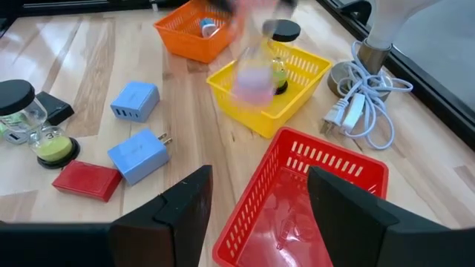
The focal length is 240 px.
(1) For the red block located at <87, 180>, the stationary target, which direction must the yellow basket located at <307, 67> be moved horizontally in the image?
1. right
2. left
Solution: 2
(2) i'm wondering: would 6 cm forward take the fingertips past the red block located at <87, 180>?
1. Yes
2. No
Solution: 2
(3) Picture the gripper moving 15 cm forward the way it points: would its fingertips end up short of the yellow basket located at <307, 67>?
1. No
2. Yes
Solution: 2
